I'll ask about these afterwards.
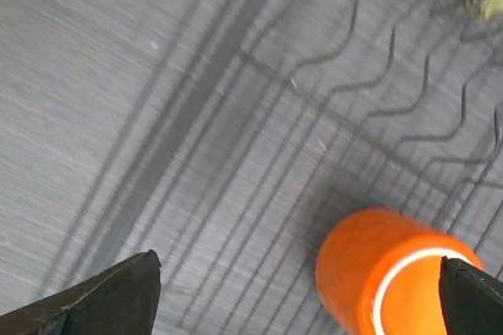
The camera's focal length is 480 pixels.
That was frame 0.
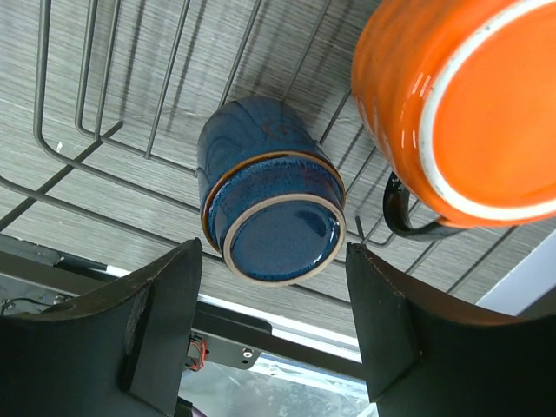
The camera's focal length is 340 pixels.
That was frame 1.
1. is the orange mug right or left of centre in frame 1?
Right
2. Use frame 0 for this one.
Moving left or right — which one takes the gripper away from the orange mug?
Left
